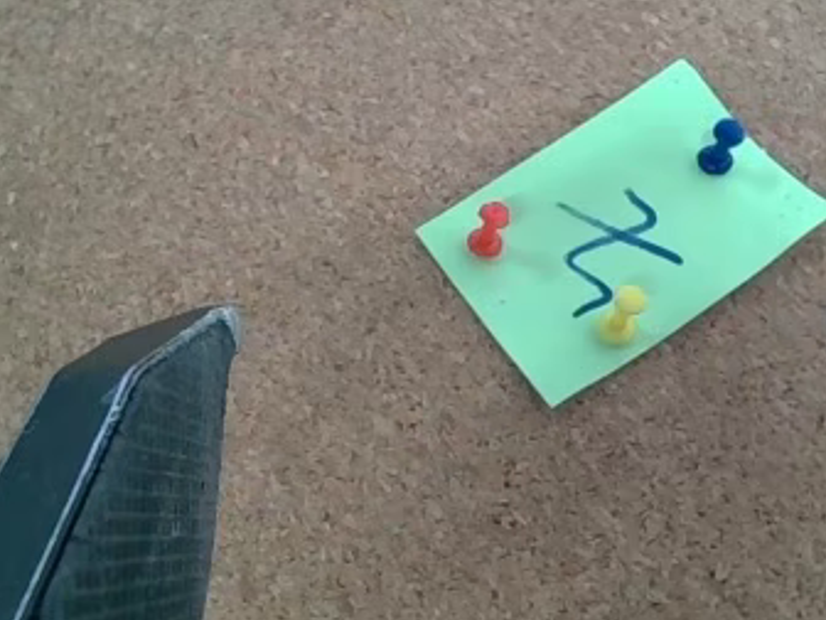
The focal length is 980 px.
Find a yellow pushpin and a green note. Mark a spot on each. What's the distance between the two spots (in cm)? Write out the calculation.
Yellow pushpin: at (618, 328), depth ~ 19.9 cm
Green note: at (694, 234), depth ~ 20.8 cm
Difference in the image plane ~ 2.7 cm
Depth difference = 20.8 - 19.9 = 0.9 cm
Total distance = sqrt(difference in the image plane**2 + depth difference**2) = sqrt(2.7**2 + 0.9**2) = 2.8 cm
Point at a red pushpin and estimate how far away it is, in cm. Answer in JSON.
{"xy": [487, 242], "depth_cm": 20.4}
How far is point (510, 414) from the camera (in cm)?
19.2
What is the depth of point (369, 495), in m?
0.185
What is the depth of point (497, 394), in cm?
19.4
